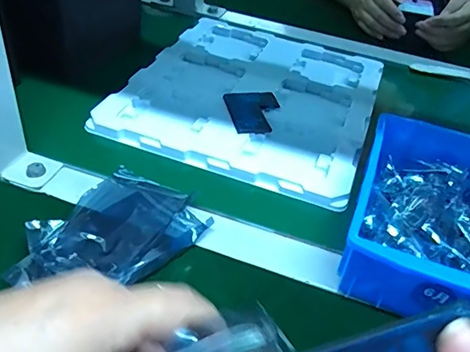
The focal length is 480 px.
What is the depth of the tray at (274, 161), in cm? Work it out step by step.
Edge pixels: (90, 110), (353, 182)
Real size ≈ 33.5 cm
Size in the image = √((353 − 90)² + (182 − 110)²) = 273 px
Distance from the camera = focal length × real size ÷ size in the image = 480 × 33.5 ÷ 273 = 58.9 cm
